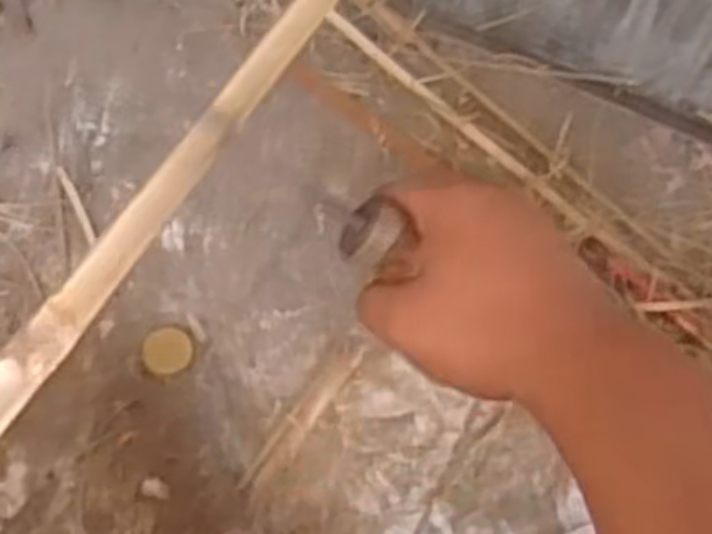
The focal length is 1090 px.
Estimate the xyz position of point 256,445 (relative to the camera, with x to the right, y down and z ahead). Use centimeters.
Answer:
(-7.5, 13.2, 82.5)

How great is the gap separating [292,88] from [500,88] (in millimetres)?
190

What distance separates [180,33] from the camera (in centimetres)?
99.2

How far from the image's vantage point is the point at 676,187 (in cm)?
96.7

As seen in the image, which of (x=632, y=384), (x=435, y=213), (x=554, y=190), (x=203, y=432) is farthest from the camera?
(x=554, y=190)

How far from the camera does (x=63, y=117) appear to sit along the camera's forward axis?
3.094 feet

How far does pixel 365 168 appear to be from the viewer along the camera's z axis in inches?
36.98

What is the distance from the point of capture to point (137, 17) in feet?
3.286

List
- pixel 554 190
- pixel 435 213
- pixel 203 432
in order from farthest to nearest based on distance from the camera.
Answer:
pixel 554 190 → pixel 203 432 → pixel 435 213

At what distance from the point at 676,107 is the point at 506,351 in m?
0.636

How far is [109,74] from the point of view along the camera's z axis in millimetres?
969

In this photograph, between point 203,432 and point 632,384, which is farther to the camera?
point 203,432

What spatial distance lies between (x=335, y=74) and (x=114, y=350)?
12.85 inches

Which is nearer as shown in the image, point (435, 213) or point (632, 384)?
point (632, 384)

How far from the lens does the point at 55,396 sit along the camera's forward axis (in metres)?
0.835

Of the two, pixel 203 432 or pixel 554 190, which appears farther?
pixel 554 190

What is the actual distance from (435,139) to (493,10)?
0.142 m

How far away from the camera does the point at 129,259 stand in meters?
0.430

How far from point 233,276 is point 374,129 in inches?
7.44

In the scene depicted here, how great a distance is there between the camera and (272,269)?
2.934ft

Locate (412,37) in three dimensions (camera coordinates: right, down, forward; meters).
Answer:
(0.053, -0.215, 1.001)

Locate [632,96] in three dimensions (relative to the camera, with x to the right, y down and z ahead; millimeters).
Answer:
(247, -154, 973)

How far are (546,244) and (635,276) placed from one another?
502mm
